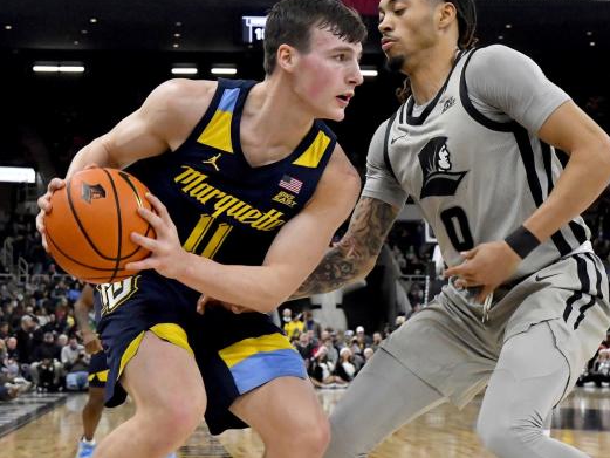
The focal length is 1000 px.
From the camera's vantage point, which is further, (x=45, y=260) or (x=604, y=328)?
(x=45, y=260)

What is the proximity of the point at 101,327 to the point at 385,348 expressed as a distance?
103 cm

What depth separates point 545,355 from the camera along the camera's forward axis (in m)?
3.14

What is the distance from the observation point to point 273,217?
3.54m

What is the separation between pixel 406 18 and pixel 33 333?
17540 mm

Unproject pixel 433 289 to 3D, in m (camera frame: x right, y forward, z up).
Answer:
(1.86, 14.44, -0.88)

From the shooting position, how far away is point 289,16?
346cm

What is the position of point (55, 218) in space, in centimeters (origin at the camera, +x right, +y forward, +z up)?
(-75, 299, 3)

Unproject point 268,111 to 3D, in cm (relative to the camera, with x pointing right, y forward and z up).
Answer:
(-13, 348, 41)

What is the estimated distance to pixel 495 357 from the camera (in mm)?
3569

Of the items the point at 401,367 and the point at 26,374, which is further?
the point at 26,374

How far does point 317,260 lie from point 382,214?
1.99 feet

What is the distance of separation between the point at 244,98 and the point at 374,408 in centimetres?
118

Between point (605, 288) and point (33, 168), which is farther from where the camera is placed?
point (33, 168)

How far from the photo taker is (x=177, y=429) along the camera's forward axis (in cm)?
308

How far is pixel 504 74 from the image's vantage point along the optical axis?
3339 mm

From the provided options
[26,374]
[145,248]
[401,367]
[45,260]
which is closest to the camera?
[145,248]

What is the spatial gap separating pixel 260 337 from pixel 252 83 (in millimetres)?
936

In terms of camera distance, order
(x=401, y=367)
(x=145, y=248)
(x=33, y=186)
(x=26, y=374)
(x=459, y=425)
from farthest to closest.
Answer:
(x=33, y=186) > (x=26, y=374) > (x=459, y=425) > (x=401, y=367) > (x=145, y=248)

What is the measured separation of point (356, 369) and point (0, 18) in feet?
48.8

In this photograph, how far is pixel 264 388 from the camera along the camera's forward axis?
132 inches

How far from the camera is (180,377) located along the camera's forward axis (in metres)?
3.17

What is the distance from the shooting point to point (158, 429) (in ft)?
10.0
